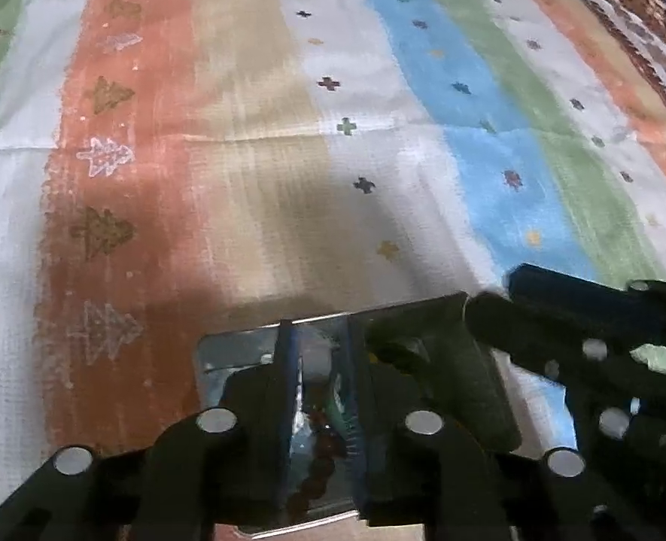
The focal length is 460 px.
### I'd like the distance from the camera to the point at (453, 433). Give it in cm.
~7.8 cm.

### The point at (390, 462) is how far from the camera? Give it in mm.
~75 mm.

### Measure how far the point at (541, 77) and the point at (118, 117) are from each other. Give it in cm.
~47.2 cm.

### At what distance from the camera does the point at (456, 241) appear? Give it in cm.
~33.2 cm.

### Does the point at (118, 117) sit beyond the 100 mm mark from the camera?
Yep.

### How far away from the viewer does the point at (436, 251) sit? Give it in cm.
~32.4 cm.

